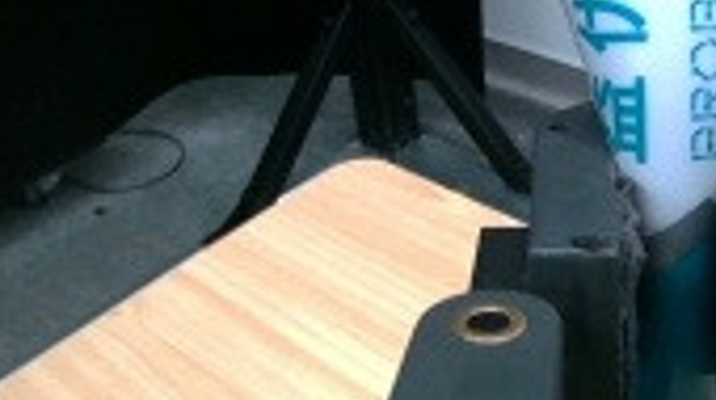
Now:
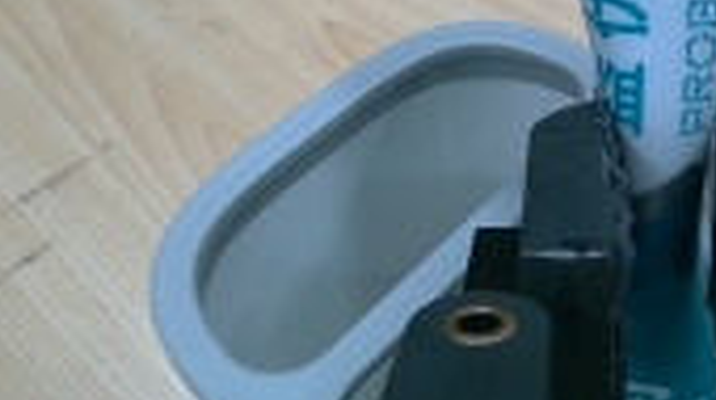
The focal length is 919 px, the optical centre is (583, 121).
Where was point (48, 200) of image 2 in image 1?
out of view
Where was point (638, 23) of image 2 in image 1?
moved
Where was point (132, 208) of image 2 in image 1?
out of view
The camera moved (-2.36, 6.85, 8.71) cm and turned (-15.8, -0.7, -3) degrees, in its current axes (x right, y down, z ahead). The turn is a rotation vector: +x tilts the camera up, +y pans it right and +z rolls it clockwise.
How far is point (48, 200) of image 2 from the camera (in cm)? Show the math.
Match in image 1: out of view, so can't triangulate
Depth by eye ≈ 27.0 cm
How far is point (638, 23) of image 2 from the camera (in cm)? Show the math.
Match in image 1: it moved, so can't triangulate
Depth by eye ≈ 8.5 cm
